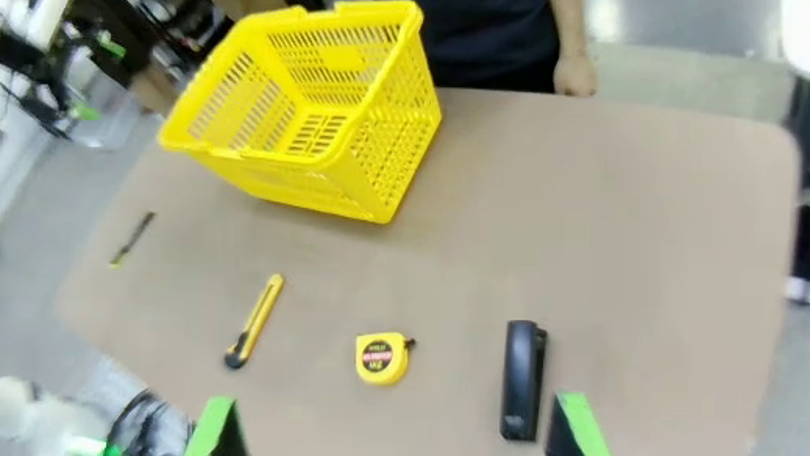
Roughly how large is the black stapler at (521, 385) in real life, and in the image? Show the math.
Physical size ≈ 11.3 cm
Edge pixels: (517, 439), (528, 322)
Apparent size = √((528 − 517)² + (439 − 322)²) = 118 px
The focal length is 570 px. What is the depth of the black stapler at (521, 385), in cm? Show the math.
Distance from the camera = focal length × physical size ÷ apparent size = 570 × 11.3 ÷ 118 = 54.6 cm
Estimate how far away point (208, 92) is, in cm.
80.3
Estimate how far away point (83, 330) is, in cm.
94.0
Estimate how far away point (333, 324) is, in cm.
70.5
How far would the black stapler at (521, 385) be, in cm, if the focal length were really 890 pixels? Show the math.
Distance from the camera = focal length × physical size ÷ apparent size = 890 × 11.3 ÷ 118 = 85.2 cm
